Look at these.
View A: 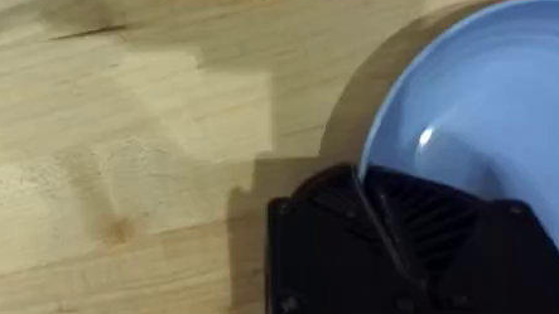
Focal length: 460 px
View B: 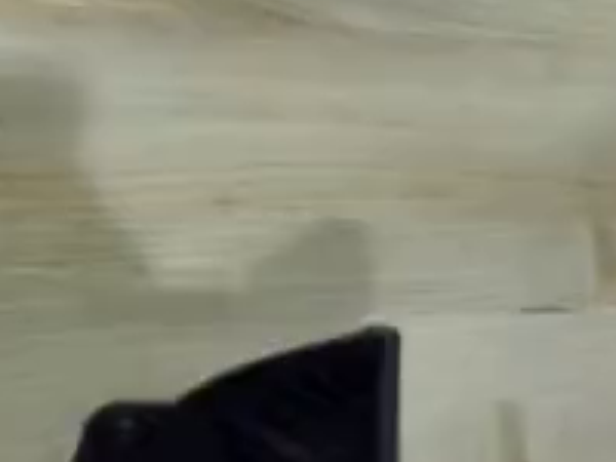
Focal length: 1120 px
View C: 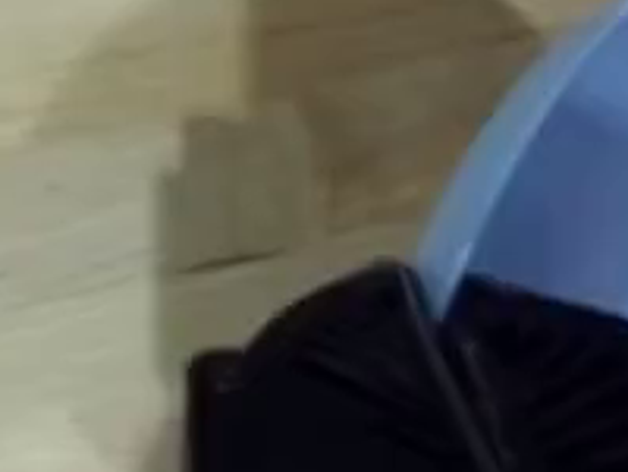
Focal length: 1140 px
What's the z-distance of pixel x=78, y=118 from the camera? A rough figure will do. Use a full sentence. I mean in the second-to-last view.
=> The distance from the camera to pixel x=78, y=118 is 20 inches.
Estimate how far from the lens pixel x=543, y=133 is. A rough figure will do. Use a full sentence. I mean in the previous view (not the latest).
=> By my estimate, pixel x=543, y=133 is 23 inches from the camera.
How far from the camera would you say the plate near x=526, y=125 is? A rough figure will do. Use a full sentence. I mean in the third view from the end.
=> By my estimate, the plate near x=526, y=125 is 8 inches from the camera.
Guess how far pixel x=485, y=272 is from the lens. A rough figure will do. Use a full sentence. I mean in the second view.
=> The camera is separated from pixel x=485, y=272 by 22 inches.
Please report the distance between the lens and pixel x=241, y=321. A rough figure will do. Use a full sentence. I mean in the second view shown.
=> The z-distance from the camera to pixel x=241, y=321 is 20 inches.
